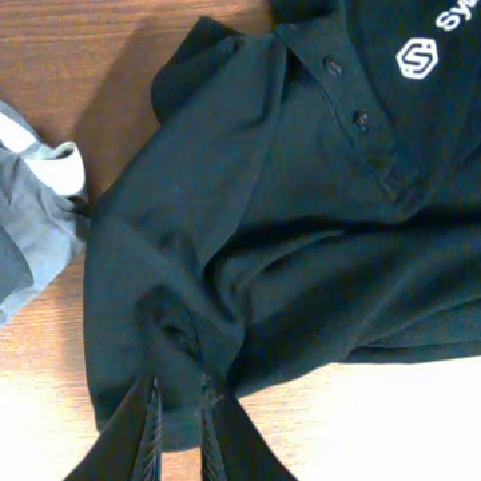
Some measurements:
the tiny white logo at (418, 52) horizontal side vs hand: right
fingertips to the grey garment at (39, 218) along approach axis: 0.166 metres
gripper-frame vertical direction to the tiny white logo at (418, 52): up
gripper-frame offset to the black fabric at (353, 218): 0.109 metres right, 0.038 metres down, 0.187 metres forward
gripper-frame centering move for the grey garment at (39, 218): 0.086 metres left, 0.029 metres down
